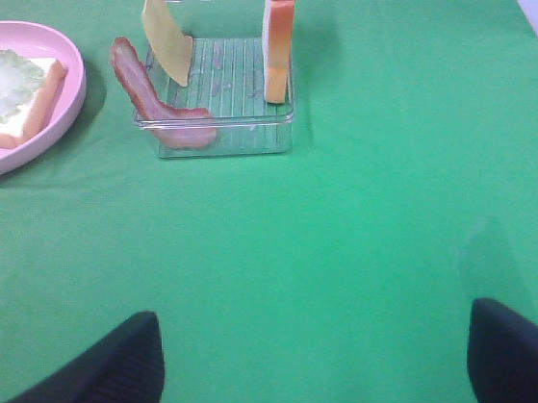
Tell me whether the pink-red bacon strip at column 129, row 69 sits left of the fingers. yes
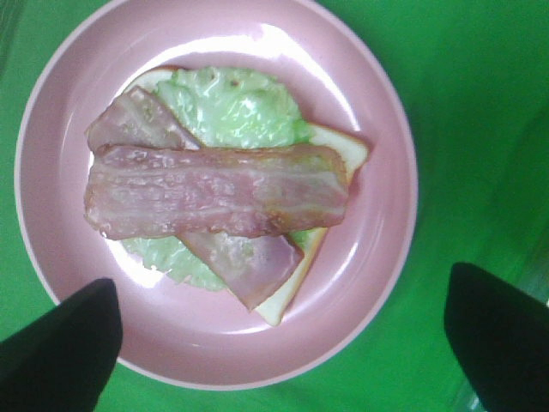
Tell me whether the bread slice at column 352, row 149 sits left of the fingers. no
